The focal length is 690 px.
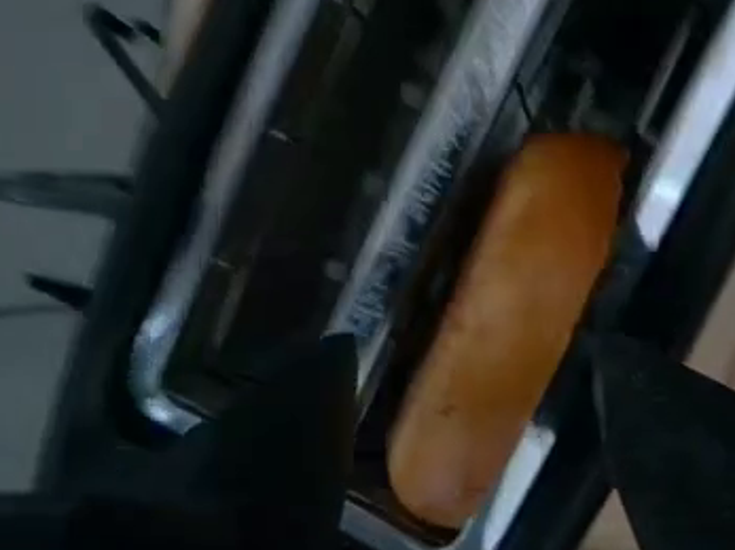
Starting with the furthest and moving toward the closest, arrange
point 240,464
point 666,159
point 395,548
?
1. point 395,548
2. point 666,159
3. point 240,464

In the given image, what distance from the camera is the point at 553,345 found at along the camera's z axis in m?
0.13

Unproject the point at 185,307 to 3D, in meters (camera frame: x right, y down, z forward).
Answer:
(-0.039, 0.007, 0.152)

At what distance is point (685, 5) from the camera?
127mm

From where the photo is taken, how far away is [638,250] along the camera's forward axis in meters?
0.12

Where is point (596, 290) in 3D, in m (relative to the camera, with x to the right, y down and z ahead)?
(0.043, 0.003, 0.126)

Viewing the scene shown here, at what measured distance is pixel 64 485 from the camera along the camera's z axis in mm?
158

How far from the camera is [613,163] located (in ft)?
0.42

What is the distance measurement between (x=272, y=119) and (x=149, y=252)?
0.129ft

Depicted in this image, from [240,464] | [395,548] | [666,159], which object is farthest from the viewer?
[395,548]

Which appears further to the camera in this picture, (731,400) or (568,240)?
(568,240)

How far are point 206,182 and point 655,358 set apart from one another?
0.10m

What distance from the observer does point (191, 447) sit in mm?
71

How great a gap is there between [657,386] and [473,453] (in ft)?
0.19

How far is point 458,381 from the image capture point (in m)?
0.14

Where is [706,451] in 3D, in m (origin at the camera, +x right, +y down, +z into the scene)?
(0.036, 0.019, 0.071)

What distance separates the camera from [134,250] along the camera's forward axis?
0.15 meters

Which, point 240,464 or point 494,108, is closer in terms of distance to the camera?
point 240,464

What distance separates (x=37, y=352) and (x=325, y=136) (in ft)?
4.48

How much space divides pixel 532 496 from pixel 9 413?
147.1 centimetres

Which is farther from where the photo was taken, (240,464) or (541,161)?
(541,161)

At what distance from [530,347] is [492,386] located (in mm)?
11

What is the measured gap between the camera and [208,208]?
149 millimetres
